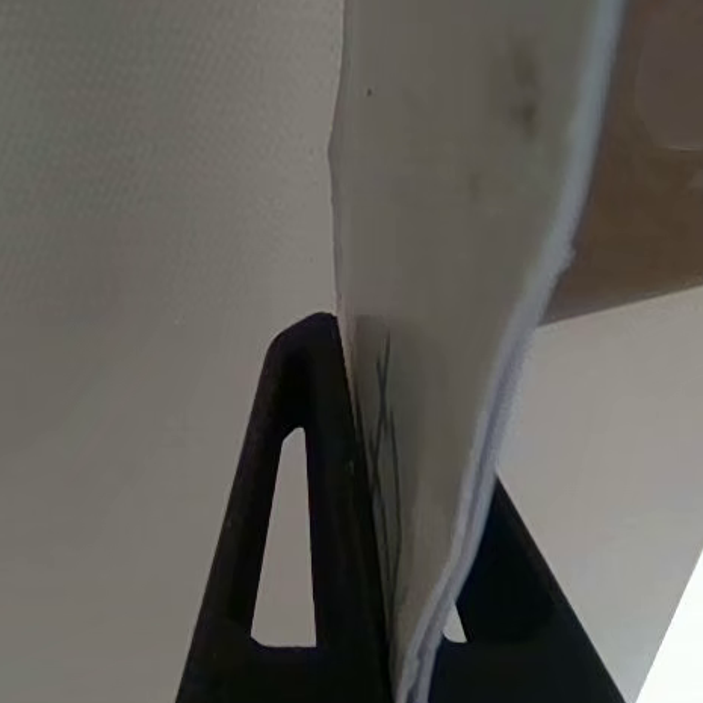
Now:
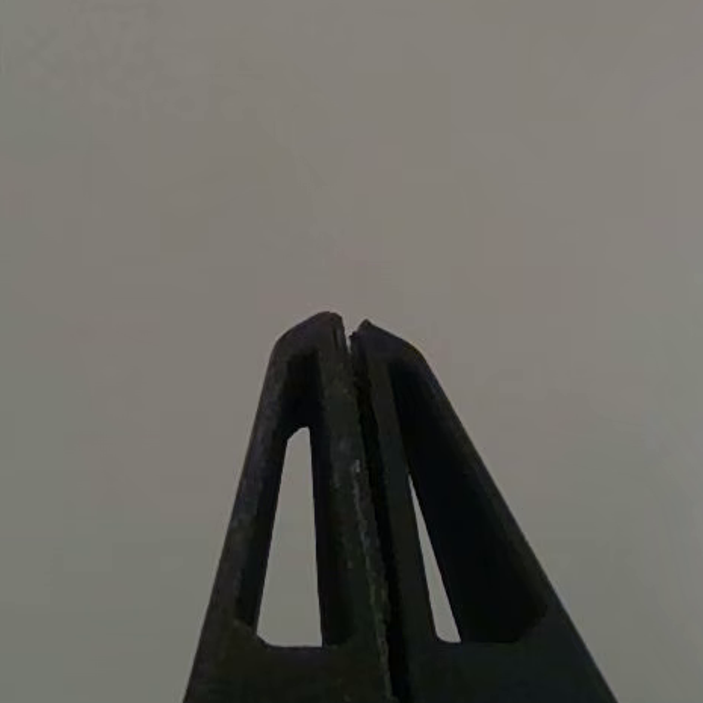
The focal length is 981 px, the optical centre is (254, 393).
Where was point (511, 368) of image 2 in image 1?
out of view
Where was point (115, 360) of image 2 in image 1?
out of view
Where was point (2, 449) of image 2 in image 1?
out of view
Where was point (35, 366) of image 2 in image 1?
out of view
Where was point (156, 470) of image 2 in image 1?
out of view
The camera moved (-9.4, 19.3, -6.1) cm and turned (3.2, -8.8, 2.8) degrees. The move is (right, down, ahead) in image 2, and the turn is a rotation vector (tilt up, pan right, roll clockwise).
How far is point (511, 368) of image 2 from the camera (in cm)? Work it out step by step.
In image 1: out of view, so can't triangulate
Depth by eye ≈ 39.7 cm
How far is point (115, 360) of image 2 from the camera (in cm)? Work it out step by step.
In image 1: out of view, so can't triangulate
Depth by eye ≈ 35.5 cm
